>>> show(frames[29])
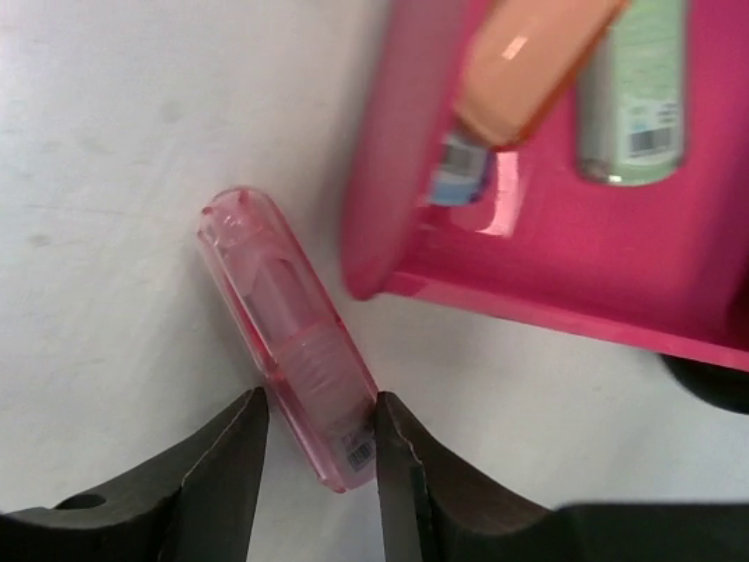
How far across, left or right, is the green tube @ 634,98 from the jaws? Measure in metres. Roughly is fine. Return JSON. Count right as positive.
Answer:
{"right_m": 0.08}
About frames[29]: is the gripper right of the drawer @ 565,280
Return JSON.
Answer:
{"answer": false}
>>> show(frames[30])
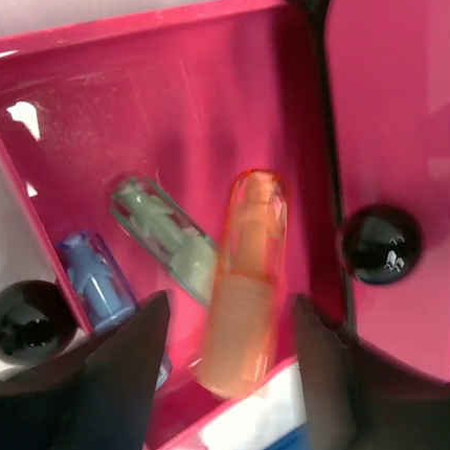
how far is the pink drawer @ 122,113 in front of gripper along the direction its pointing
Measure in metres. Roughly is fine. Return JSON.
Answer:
{"answer_m": 0.06}
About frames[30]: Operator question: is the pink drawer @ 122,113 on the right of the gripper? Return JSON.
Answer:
{"answer": false}
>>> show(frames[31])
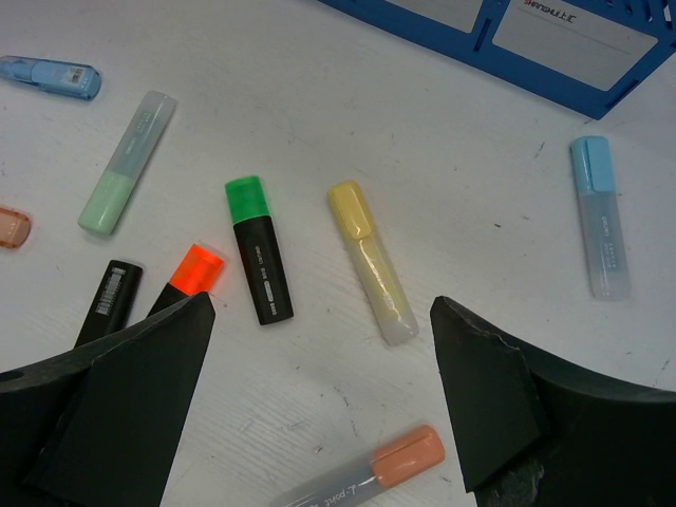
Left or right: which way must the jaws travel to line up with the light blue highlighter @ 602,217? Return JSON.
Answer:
{"answer": "right"}
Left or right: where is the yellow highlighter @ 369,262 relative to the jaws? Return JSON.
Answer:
{"answer": "right"}
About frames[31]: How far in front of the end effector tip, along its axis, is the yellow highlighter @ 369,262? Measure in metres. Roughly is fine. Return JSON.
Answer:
{"answer_m": 0.09}
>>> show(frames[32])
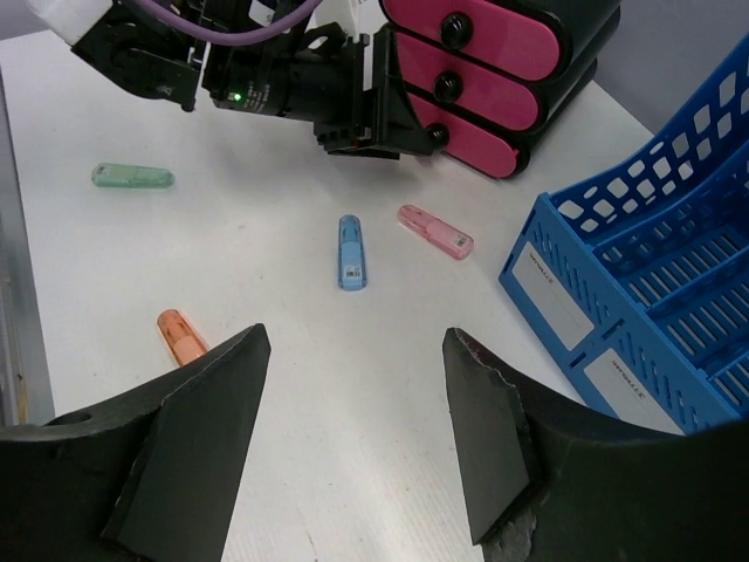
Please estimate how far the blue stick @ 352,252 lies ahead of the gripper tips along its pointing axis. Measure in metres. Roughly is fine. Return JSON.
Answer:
{"answer_m": 0.23}
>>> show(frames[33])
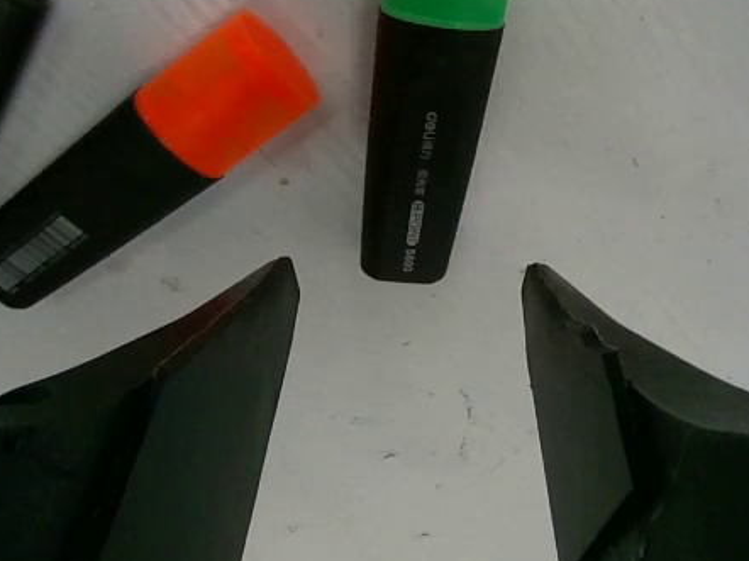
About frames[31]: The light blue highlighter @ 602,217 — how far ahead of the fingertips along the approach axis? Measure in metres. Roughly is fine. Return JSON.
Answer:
{"answer_m": 0.12}
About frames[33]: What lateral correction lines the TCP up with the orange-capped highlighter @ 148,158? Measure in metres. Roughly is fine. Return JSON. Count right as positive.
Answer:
{"right_m": -0.06}
